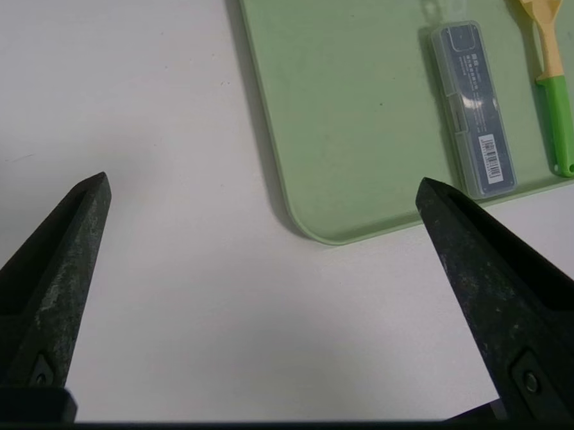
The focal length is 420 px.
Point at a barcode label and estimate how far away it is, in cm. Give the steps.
Pixel: (485, 140)
Edge pixels: (485, 135), (496, 182)
Size in pixels = sqrt((496 - 485)^2 + (182 - 135)^2) = 48 px
Real size: about 3.4 cm
Depth = focal length * real size / size in pixels = 420 * 3.4 / 48 = 29.8 cm
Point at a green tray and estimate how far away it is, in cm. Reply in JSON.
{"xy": [340, 22], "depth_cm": 28.4}
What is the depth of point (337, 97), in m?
0.280
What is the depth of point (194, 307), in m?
0.255
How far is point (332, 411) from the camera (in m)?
0.270
